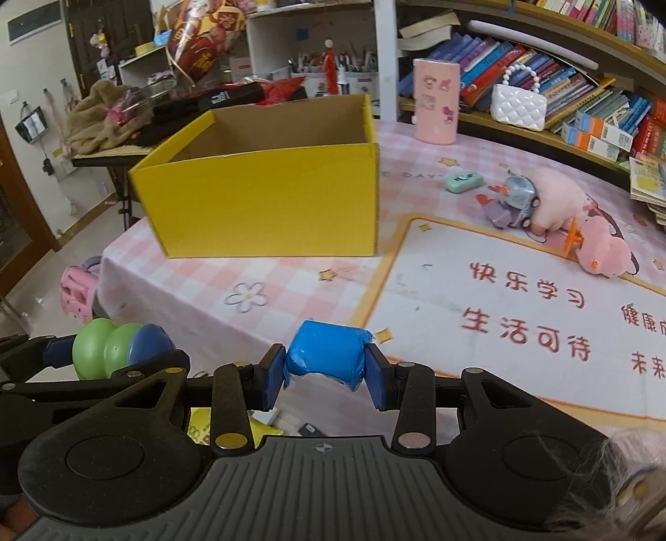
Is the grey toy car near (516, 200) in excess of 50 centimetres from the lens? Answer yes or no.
no
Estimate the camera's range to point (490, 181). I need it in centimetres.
about 42 centimetres
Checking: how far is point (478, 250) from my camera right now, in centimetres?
about 31 centimetres
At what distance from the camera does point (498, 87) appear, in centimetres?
about 49 centimetres
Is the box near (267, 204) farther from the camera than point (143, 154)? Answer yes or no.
no
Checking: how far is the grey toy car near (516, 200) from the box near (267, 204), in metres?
about 0.28 metres
